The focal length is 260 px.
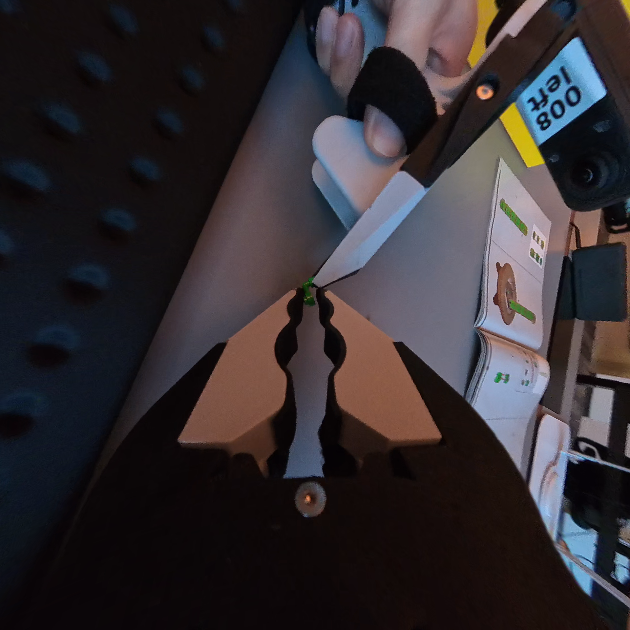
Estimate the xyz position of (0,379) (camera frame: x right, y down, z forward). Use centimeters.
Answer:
(-9.1, 1.9, 7.7)

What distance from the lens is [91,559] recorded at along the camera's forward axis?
0.046 m

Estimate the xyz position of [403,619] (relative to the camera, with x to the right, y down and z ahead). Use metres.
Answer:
(0.013, 0.043, 0.038)

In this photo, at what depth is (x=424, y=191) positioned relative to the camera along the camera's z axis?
0.113m

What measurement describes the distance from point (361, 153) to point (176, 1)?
0.289 ft

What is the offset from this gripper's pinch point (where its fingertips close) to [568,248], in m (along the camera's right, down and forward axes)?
(0.432, -0.099, 0.295)

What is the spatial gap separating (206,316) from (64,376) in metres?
0.055

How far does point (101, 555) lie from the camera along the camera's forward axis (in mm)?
46

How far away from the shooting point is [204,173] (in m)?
0.110

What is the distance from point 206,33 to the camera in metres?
0.105

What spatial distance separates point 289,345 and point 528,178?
1.361ft

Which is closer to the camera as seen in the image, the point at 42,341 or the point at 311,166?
the point at 42,341

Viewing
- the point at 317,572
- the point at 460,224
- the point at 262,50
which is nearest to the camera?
the point at 317,572

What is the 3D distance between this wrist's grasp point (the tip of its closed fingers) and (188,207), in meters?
0.074

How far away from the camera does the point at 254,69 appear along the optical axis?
0.397ft

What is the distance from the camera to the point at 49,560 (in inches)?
3.60

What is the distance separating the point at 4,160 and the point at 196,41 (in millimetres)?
81

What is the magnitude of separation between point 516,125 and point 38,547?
1.535 ft

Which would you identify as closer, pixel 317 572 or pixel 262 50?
pixel 317 572

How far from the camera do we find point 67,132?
0.083 metres

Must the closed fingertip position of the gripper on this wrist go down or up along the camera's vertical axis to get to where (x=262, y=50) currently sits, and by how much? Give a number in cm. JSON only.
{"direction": "up", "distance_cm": 11.0}

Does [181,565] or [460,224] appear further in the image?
[460,224]

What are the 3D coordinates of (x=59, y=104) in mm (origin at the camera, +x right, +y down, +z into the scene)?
(-79, -65, 82)

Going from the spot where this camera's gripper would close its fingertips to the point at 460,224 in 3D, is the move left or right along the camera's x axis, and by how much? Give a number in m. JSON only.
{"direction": "right", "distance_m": 0.142}

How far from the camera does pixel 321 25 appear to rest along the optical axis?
5.11 inches

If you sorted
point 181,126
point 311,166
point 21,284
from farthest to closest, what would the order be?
point 311,166 > point 181,126 > point 21,284

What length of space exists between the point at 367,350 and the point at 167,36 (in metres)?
0.137
